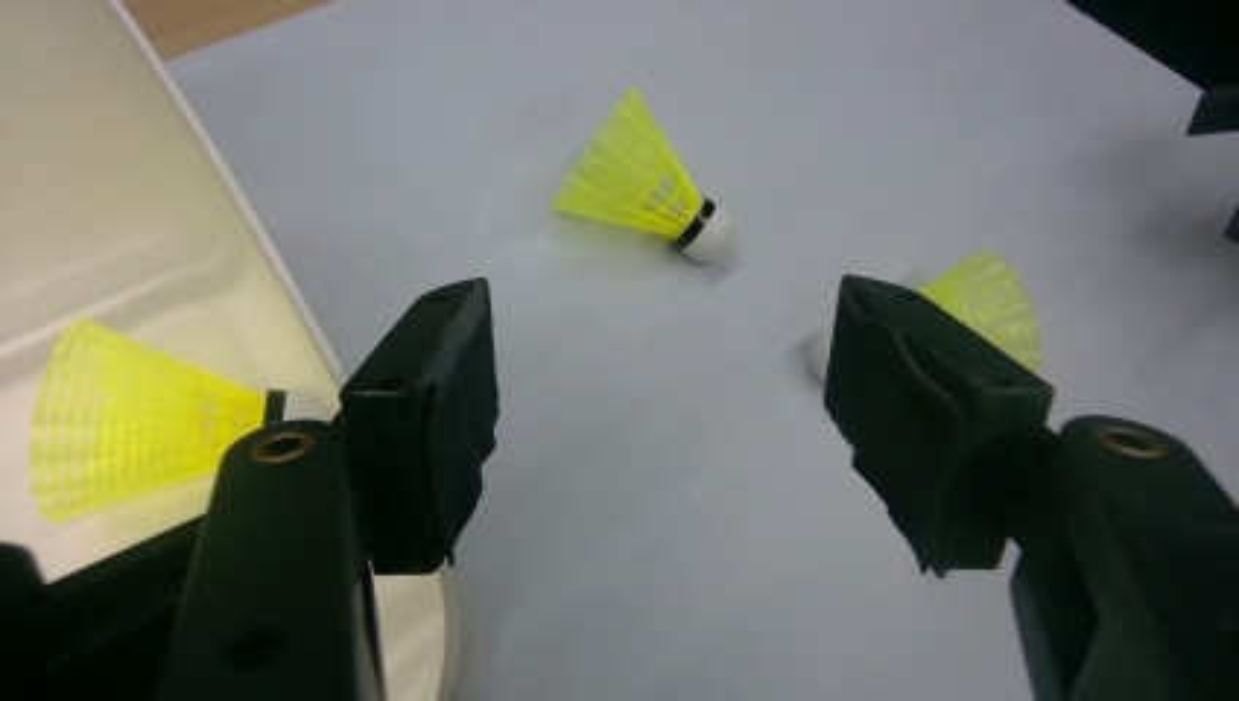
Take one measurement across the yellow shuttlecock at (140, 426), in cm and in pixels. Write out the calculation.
True span ≈ 4.9 cm
Edge pixels: (108, 503), (170, 357)
Apparent span = √((170 − 108)² + (503 − 357)²) = 159 px
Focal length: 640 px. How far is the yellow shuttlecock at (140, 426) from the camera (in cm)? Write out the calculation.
Distance from the camera = focal length × true span ÷ apparent span = 640 × 4.9 ÷ 159 = 19.7 cm
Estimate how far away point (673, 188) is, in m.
0.283
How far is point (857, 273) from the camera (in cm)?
31.8
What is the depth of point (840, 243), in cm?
32.5
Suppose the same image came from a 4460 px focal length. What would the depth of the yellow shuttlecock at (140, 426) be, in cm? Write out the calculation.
Distance from the camera = focal length × true span ÷ apparent span = 4460 × 4.9 ÷ 159 = 137.4 cm
